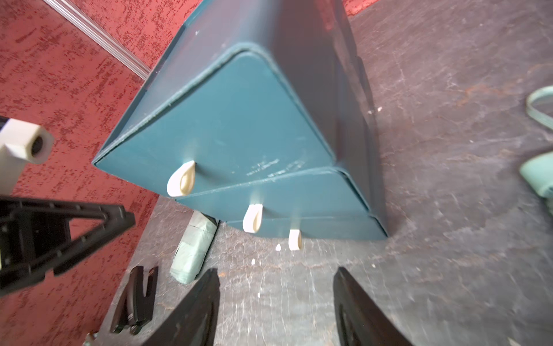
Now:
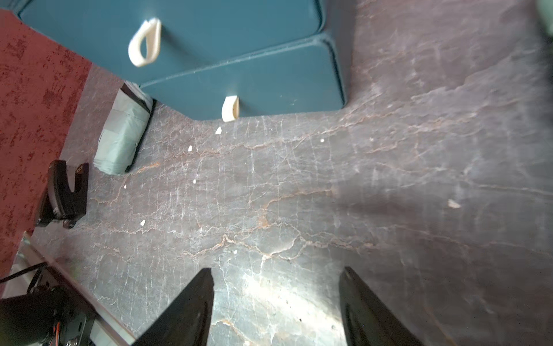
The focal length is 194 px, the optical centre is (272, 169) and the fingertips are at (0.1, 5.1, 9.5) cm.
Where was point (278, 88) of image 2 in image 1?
[333, 228]
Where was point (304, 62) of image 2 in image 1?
[355, 220]
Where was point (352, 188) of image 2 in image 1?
[411, 316]
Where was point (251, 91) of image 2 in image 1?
[310, 226]
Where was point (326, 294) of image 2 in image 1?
out of view
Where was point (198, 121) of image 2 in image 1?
[259, 237]
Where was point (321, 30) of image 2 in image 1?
[369, 212]
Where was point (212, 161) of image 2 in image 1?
[275, 276]
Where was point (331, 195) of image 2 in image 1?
[393, 322]
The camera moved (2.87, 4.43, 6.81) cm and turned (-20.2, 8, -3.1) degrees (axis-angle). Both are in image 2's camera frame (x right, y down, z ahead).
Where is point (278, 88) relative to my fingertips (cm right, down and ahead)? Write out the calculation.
Match in image 1: (333, 228)
Lens distortion: small, but non-square pixels can throw off triangulation
Depth ≈ 14.9 cm
Right of the camera ≈ 0.4 cm
Down from the camera ≈ -5.8 cm
From the fingertips = (right, down, depth) − fingertips = (0.4, -5.8, 14.9) − (0.1, 5.1, 9.5) = (0.3, -10.9, 5.4) cm
Between the fingers? no
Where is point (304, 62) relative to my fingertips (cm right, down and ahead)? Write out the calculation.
Match in image 1: (355, 220)
Lens distortion: small, but non-square pixels can throw off triangulation
Depth ≈ 11.9 cm
Right of the camera ≈ 1.9 cm
Down from the camera ≈ -6.1 cm
From the fingertips = (right, down, depth) − fingertips = (1.9, -6.1, 11.9) − (0.1, 5.1, 9.5) = (1.8, -11.2, 2.4) cm
Between the fingers? no
